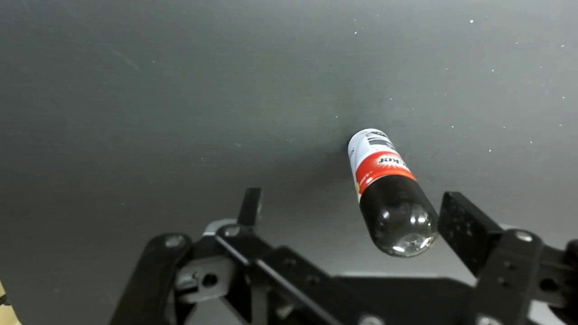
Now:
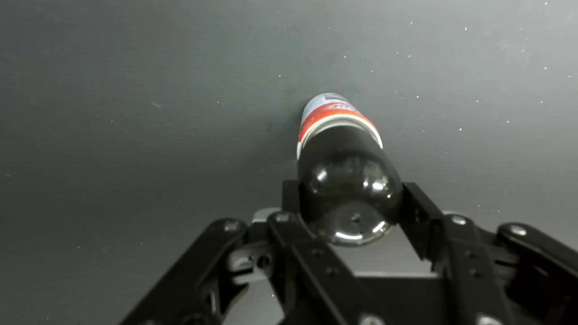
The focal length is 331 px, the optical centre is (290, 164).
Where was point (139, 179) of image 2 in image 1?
[225, 202]
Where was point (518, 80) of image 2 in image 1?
[539, 108]
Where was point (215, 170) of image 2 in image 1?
[285, 192]
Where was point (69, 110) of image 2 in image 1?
[169, 152]
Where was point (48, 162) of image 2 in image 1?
[153, 192]
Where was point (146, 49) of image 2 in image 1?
[229, 103]
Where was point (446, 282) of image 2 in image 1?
on the gripper
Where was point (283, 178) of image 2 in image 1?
[341, 196]
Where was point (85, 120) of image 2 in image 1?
[181, 159]
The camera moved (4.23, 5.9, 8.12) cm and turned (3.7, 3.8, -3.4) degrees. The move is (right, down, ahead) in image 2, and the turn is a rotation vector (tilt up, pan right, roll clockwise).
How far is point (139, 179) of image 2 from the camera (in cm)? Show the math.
Match in image 1: (225, 202)
Lens distortion: small
Corrected for the turn = (225, 202) rotated by (-3.7, -3.8, 3.4) degrees = (198, 220)
Disparity in x = 198 - 139 = 59 px
Pixels from centre = 198 - 290 = -92 px
Depth = (focal length * move right - pixels from centre * move ahead) / disparity = (331 * 4.23 - (-92) * 8.12) / 59 = (1400.13 - (-747.04)) / 59 = 2147.17 / 59 = 36.4 cm
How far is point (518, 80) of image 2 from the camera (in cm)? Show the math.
Match in image 1: (539, 108)
Lens distortion: small
Corrected for the turn = (539, 108) rotated by (-3.7, -3.8, 3.4) degrees = (507, 145)
Disparity in y = 145 - 80 = 65 px
Pixels from centre = 145 - 164 = -19 px
Depth = (focal length * move down - pixels from centre * move ahead) / disparity = (331 * 5.9 - (-19) * 8.12) / 65 = (1952.9 - (-154.28)) / 65 = 2107.18 / 65 = 32.4 cm
